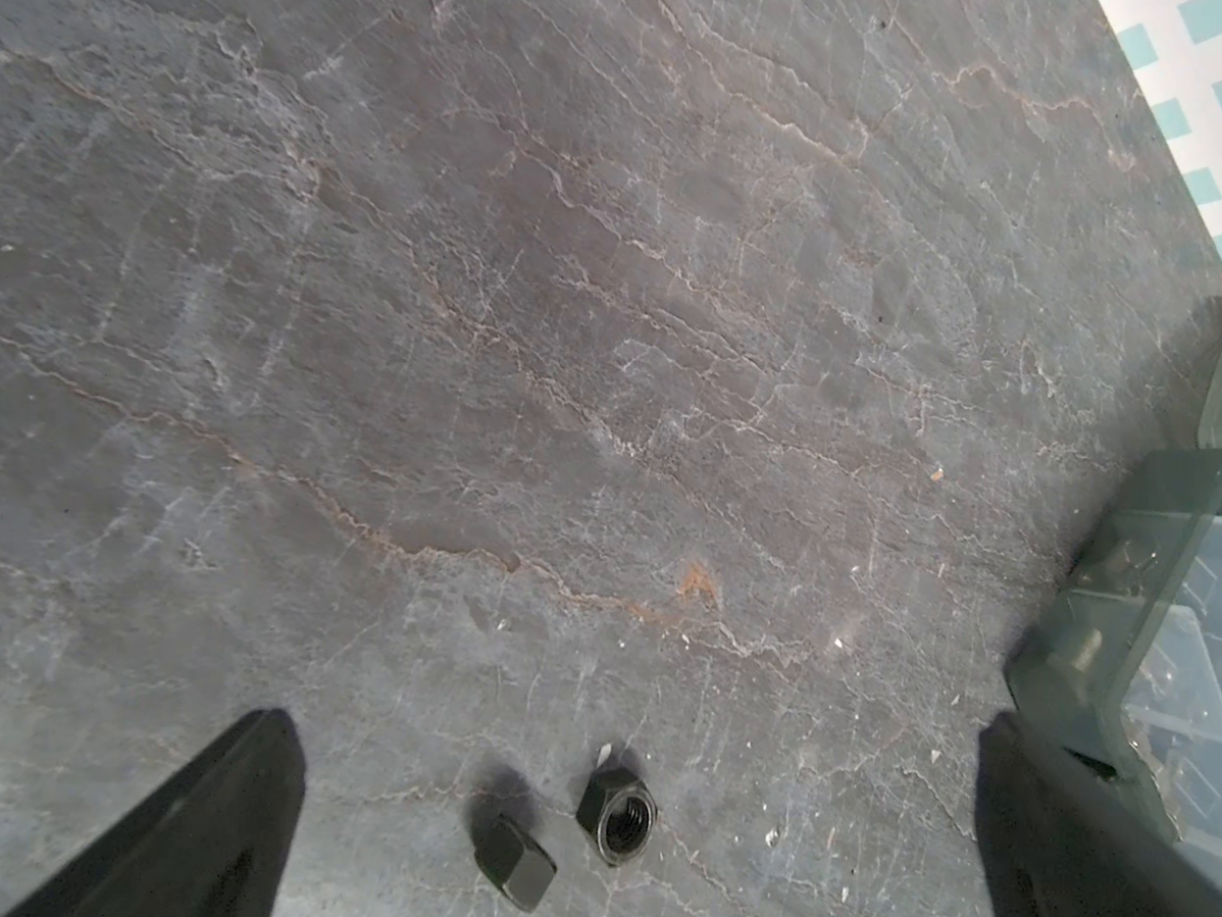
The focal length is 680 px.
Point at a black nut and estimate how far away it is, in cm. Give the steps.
Position in the image: (620, 811)
Endpoints: (593, 775), (642, 849)
Size in the image = √((642 - 593)² + (849 - 775)²) = 89 px
Real size ≈ 2.6 cm
Depth = focal length · real size / size in the image = 680 · 2.6 / 89 = 19.9 cm
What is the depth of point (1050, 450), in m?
0.364
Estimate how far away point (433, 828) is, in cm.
18.7
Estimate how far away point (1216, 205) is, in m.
0.523
